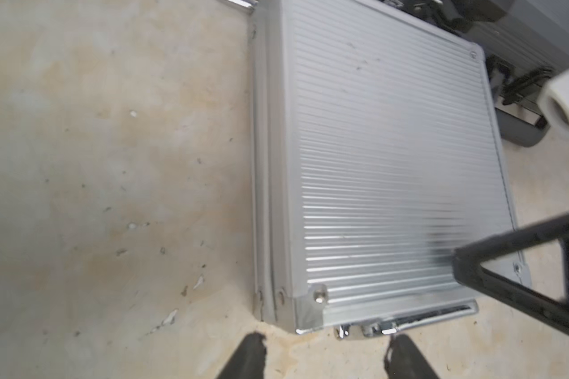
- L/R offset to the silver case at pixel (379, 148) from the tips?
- Right 0.043 metres
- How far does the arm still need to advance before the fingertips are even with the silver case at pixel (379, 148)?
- Approximately 0.116 metres
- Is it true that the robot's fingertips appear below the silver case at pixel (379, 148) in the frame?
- Yes
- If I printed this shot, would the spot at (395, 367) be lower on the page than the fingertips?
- Yes
